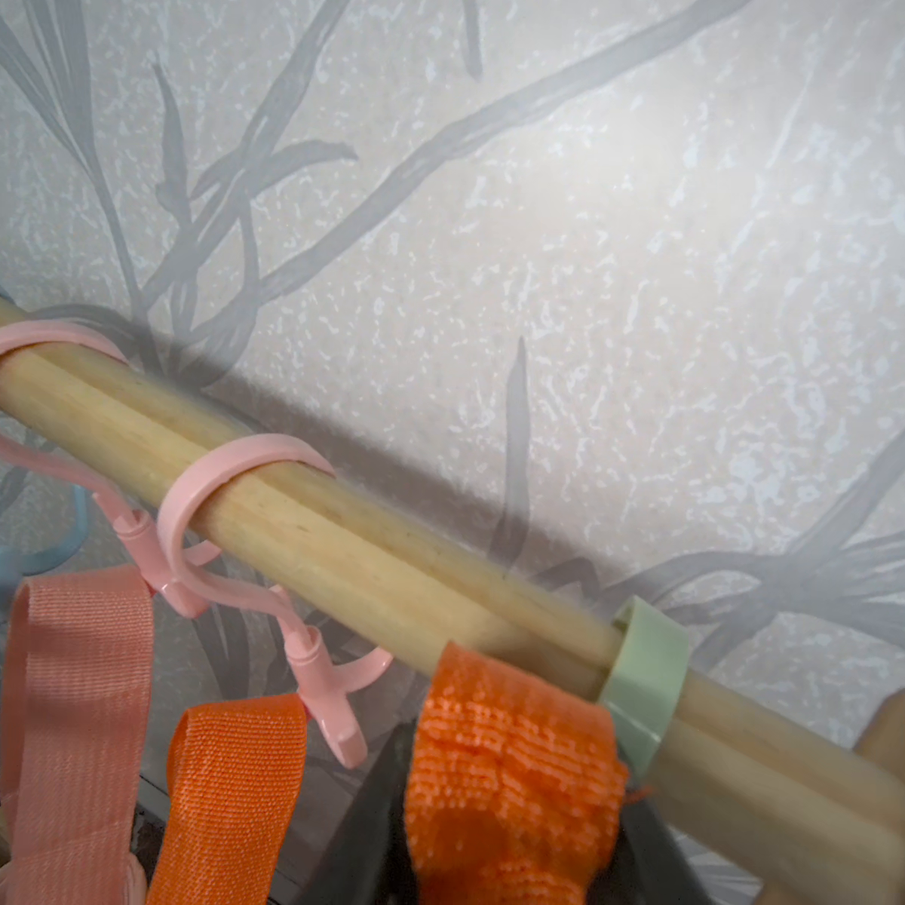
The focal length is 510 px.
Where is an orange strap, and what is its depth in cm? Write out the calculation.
Pixel: (516, 777)
Edge pixels: (411, 769), (620, 807)
Apparent span = √((620 - 411)² + (807 - 769)²) = 212 px
Physical span ≈ 2.9 cm
Distance from the camera = focal length · physical span / apparent span = 510 · 2.9 / 212 = 7.0 cm
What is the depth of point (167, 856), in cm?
15.9
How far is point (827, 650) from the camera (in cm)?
34.9
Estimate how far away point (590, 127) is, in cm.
32.0
